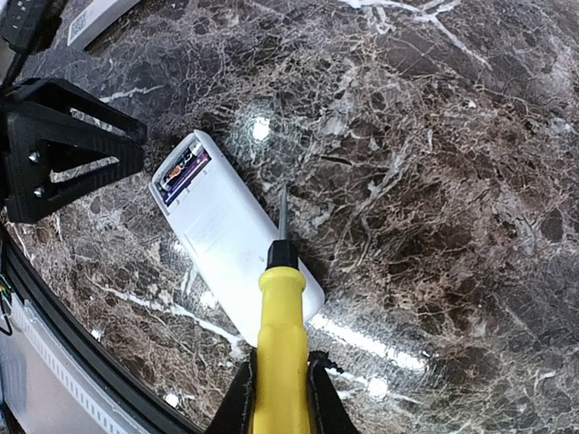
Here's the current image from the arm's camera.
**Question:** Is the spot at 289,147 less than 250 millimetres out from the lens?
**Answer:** yes

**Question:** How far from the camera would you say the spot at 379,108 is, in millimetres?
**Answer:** 154

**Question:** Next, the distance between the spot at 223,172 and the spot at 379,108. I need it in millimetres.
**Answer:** 94

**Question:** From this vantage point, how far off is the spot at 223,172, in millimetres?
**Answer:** 174

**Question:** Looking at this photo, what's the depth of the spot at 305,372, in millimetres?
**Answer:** 86

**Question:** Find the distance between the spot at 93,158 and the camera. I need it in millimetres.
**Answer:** 185

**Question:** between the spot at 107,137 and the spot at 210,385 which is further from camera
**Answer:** spot at 210,385

